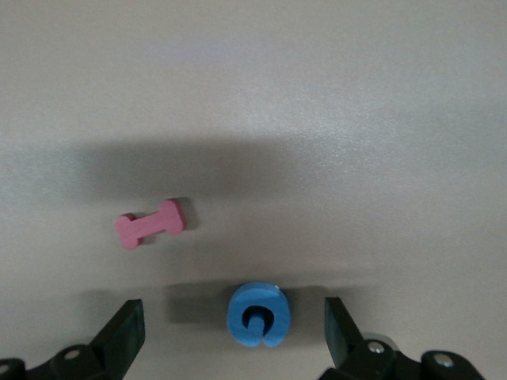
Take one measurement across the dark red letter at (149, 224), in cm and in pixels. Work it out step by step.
Actual span ≈ 3.3 cm
Endpoints: (118, 235), (183, 213)
Apparent span = √((183 - 118)² + (235 - 213)²) = 69 px
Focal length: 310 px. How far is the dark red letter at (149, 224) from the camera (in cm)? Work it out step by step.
Depth = focal length · actual span / apparent span = 310 · 3.3 / 69 = 14.8 cm
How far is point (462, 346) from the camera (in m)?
0.157
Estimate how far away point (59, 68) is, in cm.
14.5
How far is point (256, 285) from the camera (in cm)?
15.2
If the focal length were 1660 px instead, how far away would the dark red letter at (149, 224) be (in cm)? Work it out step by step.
Depth = focal length · actual span / apparent span = 1660 · 3.3 / 69 = 79.4 cm
